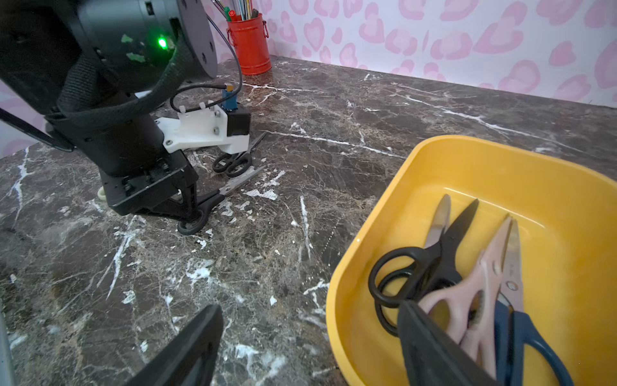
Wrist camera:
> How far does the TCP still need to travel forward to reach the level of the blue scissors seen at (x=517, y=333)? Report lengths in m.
0.037 meters
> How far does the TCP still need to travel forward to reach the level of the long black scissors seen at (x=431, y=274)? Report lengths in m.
0.073 meters
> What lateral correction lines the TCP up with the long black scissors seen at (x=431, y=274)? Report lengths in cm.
right: 10.5 centimeters
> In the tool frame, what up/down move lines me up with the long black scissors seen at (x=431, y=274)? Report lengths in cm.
down: 5.0 centimeters
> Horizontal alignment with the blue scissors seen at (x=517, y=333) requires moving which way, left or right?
right
